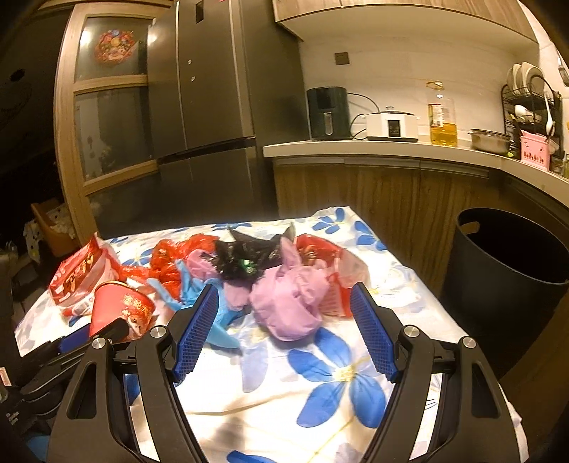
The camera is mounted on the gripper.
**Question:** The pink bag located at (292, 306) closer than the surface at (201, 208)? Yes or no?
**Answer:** Yes

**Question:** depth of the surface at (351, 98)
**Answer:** 109.1 cm

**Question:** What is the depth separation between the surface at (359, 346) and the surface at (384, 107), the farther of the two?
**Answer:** 84.8 cm

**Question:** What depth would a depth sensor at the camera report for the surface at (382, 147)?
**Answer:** 68.1 cm

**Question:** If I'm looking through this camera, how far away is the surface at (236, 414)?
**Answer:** 12.7 cm

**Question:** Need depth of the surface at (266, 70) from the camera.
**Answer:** 82.4 cm

